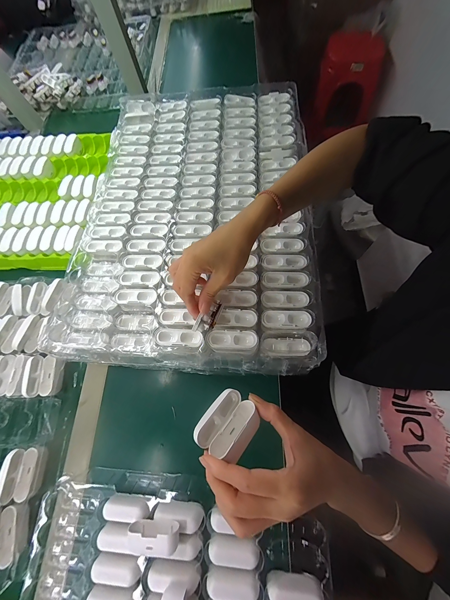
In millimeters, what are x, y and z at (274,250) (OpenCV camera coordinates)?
(78, -78, 363)

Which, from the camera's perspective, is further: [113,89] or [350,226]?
[350,226]

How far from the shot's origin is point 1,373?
0.386 m

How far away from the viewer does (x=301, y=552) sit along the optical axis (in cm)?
29.1

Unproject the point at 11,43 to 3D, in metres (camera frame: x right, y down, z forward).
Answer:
(-0.844, -1.014, 0.904)

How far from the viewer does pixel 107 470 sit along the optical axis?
0.349m

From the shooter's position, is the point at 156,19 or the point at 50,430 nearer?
the point at 50,430

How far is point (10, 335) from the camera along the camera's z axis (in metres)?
0.428

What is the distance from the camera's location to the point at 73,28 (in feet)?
2.709

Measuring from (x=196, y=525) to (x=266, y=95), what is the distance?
2.545 feet

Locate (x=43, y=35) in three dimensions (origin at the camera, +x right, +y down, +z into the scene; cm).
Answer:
(-66.4, -97.1, 83.9)

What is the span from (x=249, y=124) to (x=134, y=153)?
250mm

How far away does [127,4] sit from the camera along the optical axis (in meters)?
0.845

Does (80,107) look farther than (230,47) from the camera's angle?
No

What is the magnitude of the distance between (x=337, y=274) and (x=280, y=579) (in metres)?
1.140

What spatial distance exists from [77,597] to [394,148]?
68.4cm

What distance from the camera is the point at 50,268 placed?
0.500 m

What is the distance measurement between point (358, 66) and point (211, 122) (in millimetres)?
1252

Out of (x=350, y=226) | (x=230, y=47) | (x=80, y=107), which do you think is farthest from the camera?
(x=350, y=226)

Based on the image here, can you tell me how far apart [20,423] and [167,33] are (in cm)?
128.2

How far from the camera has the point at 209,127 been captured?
1.604 ft

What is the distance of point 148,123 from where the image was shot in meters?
0.508

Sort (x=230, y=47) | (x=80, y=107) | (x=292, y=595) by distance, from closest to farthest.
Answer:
(x=292, y=595) → (x=80, y=107) → (x=230, y=47)
